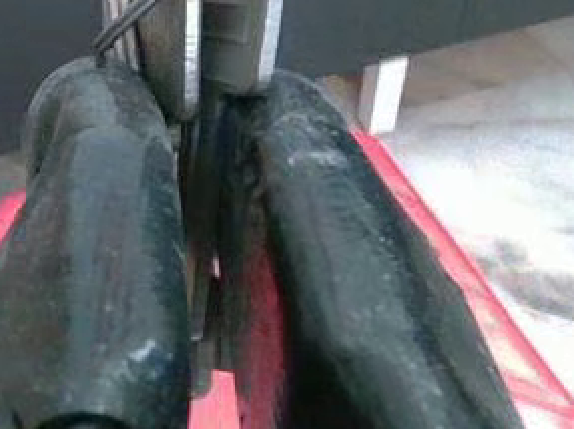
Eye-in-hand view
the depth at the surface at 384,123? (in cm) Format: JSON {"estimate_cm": 110.2}
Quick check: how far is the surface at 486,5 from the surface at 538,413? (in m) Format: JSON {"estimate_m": 0.585}
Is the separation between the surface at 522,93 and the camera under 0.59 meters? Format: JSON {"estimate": false}
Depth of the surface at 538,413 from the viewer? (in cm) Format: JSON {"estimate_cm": 39.8}
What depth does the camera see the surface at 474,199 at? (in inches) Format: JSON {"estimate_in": 41.7}
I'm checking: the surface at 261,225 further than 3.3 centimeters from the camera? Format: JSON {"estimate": true}
